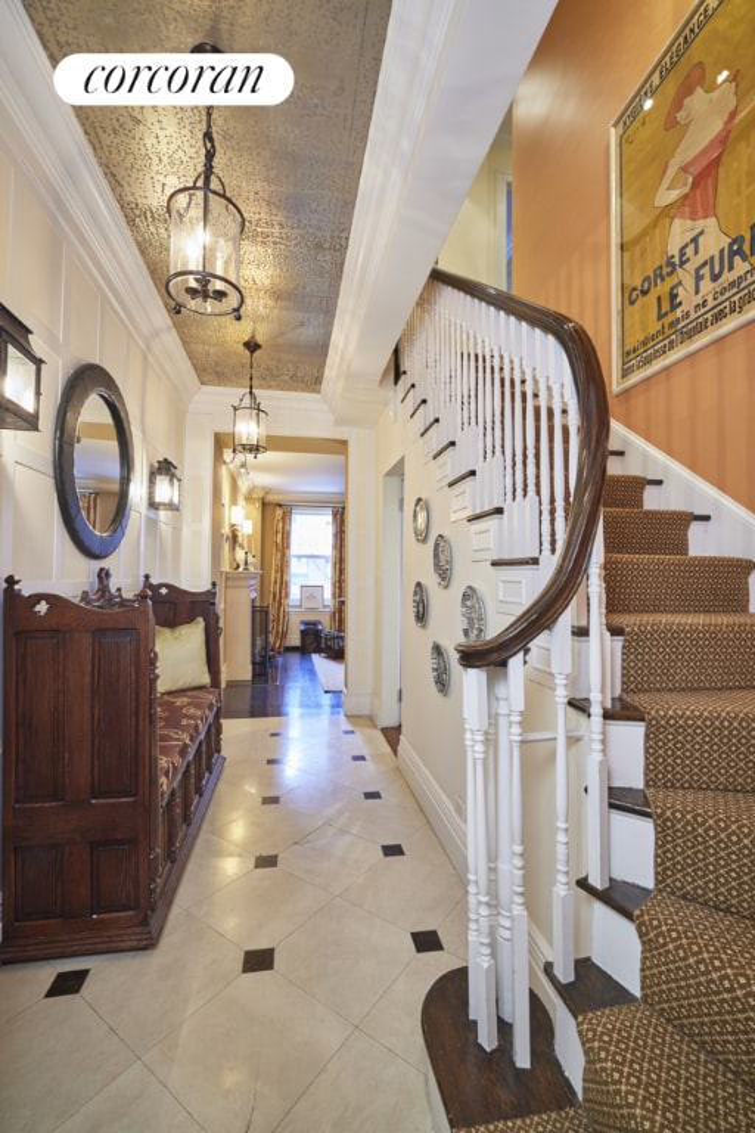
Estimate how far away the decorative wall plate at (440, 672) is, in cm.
280.5
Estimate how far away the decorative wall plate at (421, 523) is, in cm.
324.8
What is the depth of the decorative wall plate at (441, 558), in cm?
278.9
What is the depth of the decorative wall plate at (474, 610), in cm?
228.5
